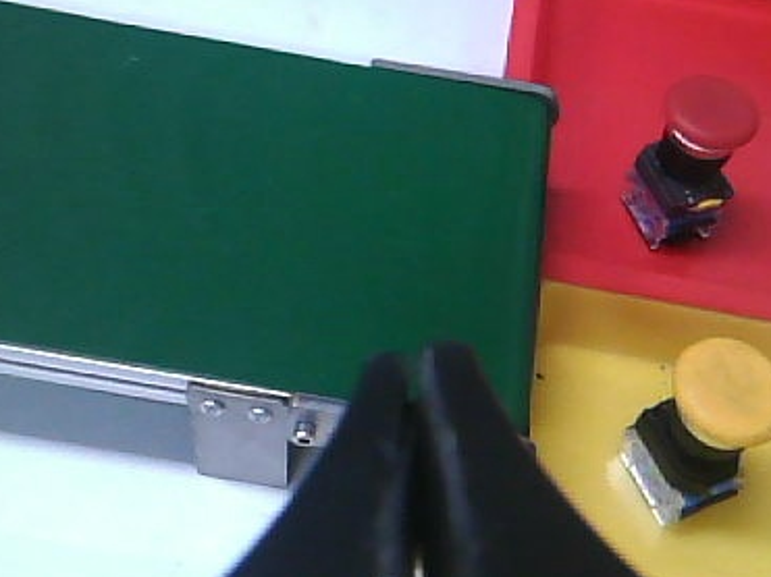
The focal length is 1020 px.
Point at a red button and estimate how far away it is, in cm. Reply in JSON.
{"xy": [711, 113], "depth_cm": 41.1}
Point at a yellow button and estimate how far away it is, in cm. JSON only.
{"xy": [730, 391], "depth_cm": 33.6}
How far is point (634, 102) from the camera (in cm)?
51.8
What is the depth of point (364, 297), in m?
0.352
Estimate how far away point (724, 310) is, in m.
0.407
